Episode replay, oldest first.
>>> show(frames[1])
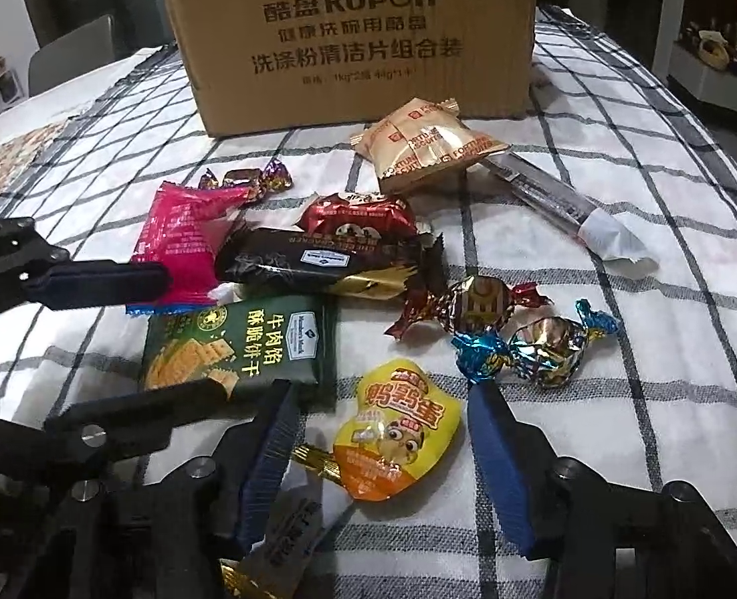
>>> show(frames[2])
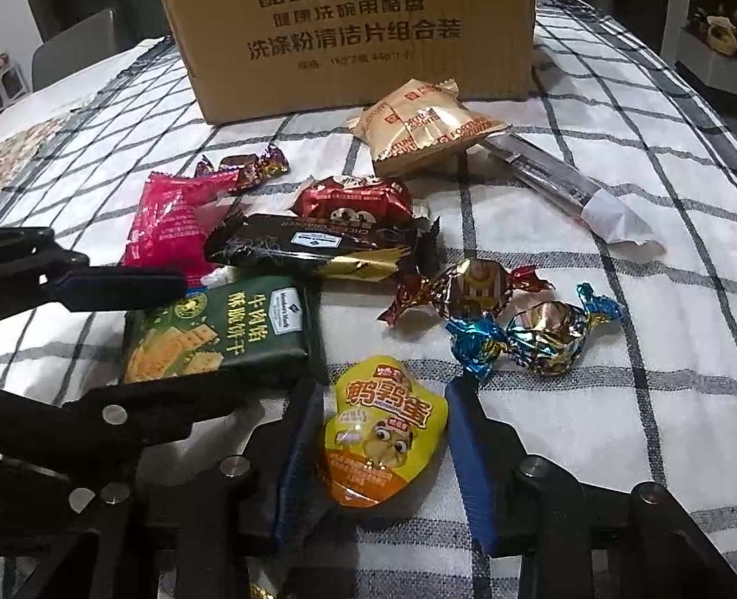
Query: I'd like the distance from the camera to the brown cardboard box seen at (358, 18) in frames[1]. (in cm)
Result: 20.1 cm.
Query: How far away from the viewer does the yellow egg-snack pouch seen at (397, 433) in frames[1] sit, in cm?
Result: 11.5 cm.
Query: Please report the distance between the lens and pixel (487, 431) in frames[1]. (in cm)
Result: 9.8 cm.
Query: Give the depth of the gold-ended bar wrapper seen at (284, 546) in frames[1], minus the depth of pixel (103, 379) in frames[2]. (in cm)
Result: -4.9 cm.
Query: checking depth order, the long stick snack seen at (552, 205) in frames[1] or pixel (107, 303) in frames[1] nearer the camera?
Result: Pixel (107, 303) in frames[1].
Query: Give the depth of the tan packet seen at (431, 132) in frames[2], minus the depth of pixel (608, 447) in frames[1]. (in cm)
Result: 5.8 cm.
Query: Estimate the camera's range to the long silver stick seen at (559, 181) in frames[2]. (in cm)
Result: 16.7 cm.
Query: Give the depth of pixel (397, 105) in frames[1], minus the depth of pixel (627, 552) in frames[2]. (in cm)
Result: 19.4 cm.
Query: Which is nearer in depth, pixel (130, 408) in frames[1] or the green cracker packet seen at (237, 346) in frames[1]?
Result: Pixel (130, 408) in frames[1].
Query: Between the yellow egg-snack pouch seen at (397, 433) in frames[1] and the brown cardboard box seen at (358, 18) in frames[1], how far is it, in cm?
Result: 22.1 cm.
